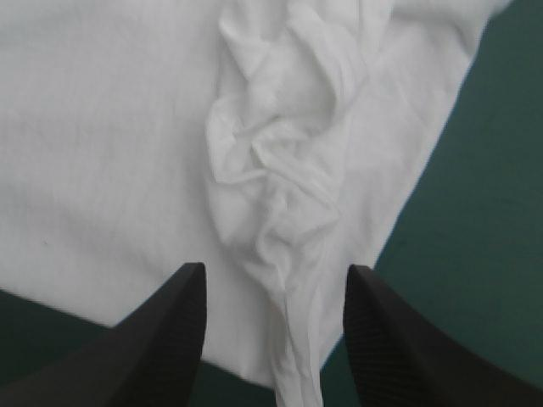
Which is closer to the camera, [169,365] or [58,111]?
[169,365]

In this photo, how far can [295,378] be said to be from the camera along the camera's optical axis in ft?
0.72

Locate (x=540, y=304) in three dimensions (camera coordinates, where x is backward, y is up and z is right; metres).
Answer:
(-0.218, -0.062, 0.139)

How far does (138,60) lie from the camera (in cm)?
22.8

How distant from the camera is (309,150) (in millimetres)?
222

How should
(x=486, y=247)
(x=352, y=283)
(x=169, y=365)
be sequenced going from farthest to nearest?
(x=486, y=247) > (x=352, y=283) > (x=169, y=365)

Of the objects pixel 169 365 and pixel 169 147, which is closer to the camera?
pixel 169 365

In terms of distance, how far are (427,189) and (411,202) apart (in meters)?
0.01

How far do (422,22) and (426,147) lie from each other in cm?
6.3

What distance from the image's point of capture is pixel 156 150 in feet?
0.76

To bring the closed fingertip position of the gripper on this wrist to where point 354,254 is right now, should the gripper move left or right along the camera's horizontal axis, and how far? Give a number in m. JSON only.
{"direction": "right", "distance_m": 0.044}

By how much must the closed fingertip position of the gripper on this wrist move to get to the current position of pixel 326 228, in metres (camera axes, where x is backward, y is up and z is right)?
(-0.103, 0.008, 0.029)

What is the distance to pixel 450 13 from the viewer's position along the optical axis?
212mm

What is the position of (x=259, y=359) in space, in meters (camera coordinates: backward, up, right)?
(-0.231, -0.096, -0.006)

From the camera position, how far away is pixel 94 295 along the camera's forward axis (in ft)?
0.79

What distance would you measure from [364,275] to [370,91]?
0.13m

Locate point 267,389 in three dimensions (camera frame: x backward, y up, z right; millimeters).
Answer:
(-237, -115, -2)

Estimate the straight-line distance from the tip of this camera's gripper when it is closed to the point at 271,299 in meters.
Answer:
0.11

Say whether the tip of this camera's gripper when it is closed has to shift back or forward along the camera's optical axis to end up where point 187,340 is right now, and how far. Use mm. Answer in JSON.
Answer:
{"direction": "back", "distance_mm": 22}

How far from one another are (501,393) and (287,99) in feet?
0.58

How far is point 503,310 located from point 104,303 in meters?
0.22

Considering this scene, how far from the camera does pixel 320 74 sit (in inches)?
8.63

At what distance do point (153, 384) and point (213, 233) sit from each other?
6.20 inches

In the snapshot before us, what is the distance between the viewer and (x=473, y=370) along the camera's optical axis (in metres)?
0.07

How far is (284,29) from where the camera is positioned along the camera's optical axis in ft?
0.72

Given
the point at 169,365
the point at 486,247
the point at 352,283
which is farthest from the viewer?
the point at 486,247
